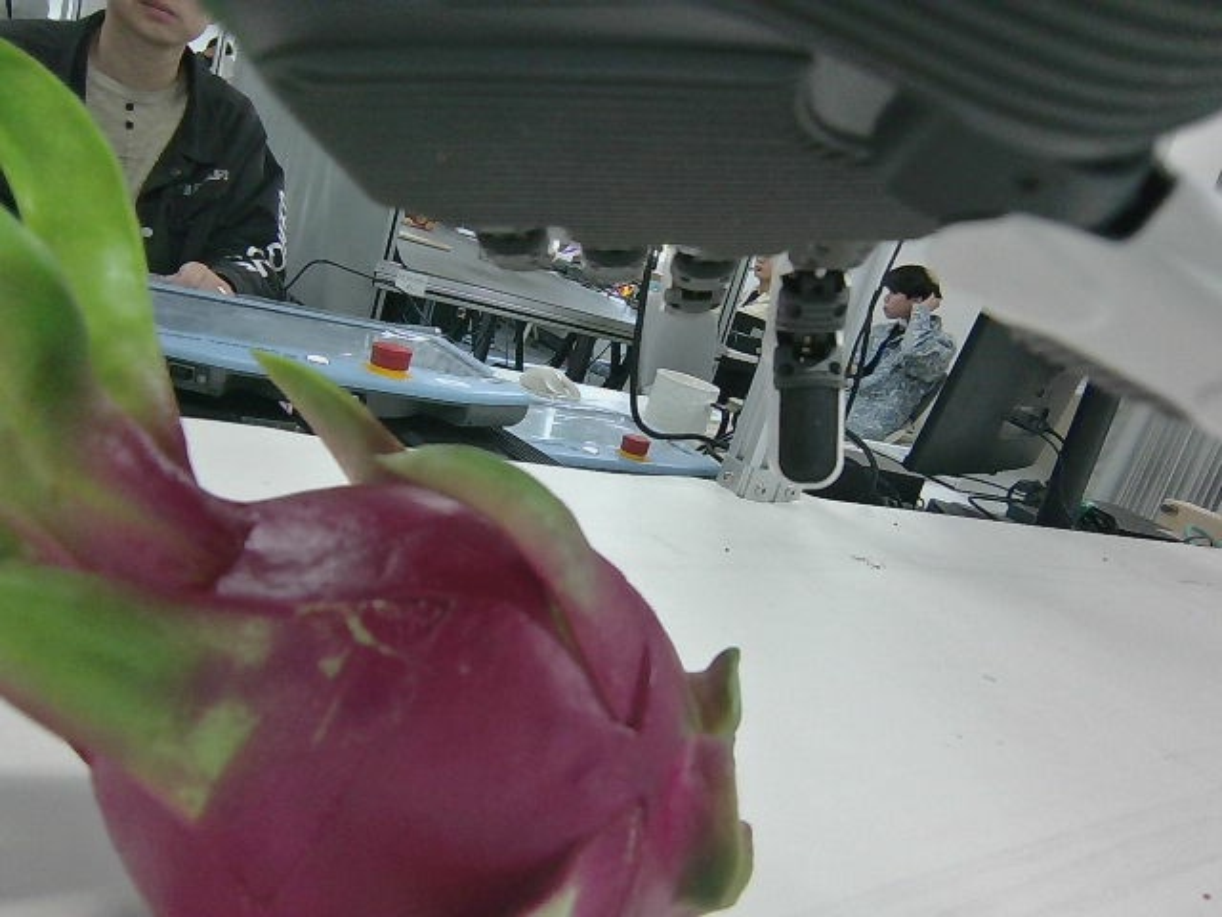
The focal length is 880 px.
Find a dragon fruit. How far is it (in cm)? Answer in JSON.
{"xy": [384, 747], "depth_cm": 13.4}
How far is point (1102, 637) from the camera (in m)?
0.61
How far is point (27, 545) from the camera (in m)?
0.14
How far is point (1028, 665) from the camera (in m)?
0.50
